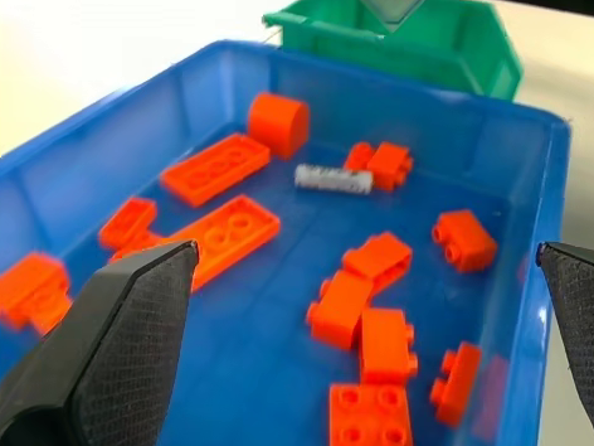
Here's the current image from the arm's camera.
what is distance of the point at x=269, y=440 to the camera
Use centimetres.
18.7 centimetres
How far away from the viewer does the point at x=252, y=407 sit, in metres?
0.197 metres
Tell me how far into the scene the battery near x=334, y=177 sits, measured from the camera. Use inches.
11.5 inches
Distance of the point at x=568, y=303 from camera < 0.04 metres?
nope
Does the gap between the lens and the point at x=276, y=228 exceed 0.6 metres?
nope
